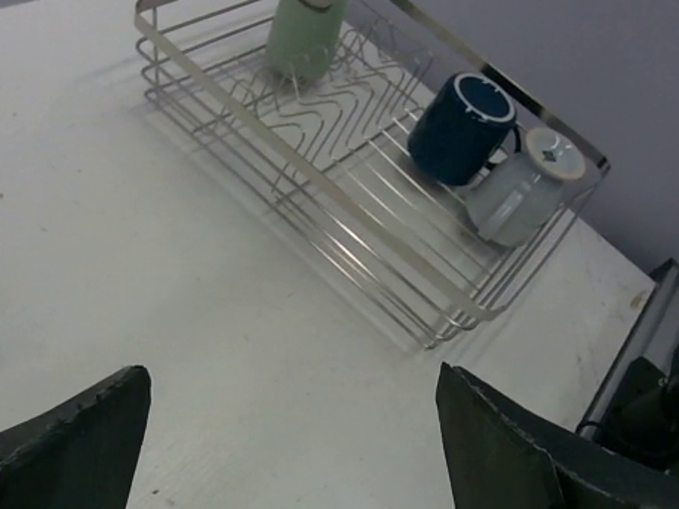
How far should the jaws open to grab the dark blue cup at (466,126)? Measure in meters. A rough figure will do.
~0.09 m
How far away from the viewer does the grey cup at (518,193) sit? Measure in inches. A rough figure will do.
~23 in
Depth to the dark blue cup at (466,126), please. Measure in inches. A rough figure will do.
~23 in
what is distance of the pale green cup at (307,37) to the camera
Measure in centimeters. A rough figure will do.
~60 cm
